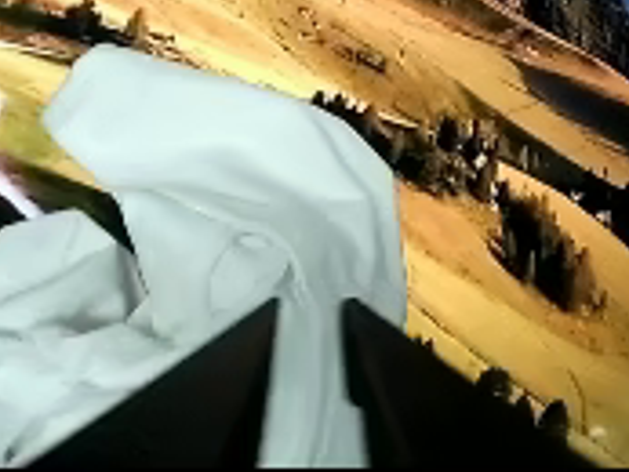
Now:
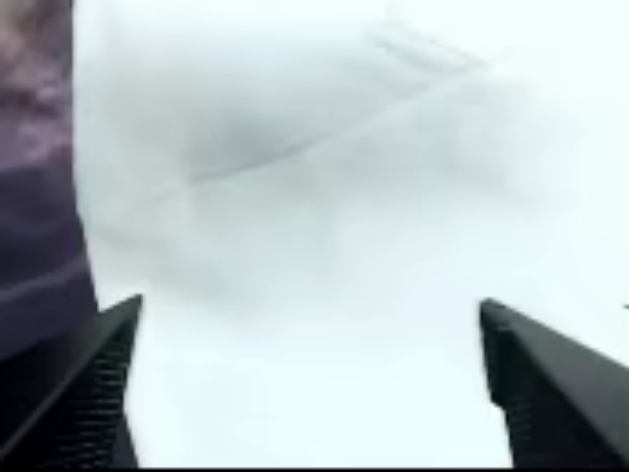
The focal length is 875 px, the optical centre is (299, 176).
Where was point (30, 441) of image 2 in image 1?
on the gripper
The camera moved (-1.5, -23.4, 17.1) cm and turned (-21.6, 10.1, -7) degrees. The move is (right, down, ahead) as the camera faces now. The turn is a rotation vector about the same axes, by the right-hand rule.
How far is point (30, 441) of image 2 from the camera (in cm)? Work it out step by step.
Match in image 1: it moves with the camera, so can't triangulate
Estimated depth ≈ 11.7 cm
